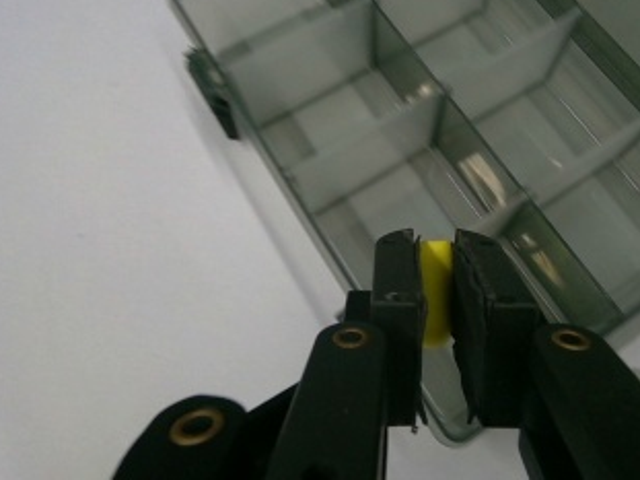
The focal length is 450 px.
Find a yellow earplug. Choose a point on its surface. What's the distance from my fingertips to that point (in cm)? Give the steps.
Where the fingertips would meet: pixel (423, 258), depth ~ 11.2 cm
Yellow earplug: pixel (435, 250), depth ~ 8.9 cm
Ahead = object depth - fingertip depth = 8.9 - 11.2 = -2.3 cm
Right of the fingertips ~ 0.1 cm
Down from the fingertips ~ -0.3 cm
Total distance = sqrt(ahead**2 + right**2 + down**2) = sqrt((-2.3)**2 + 0.1**2 + (-0.3)**2) = 2.3 cm
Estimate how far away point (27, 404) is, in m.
0.165
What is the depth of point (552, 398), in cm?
5.6
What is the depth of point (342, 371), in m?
0.059
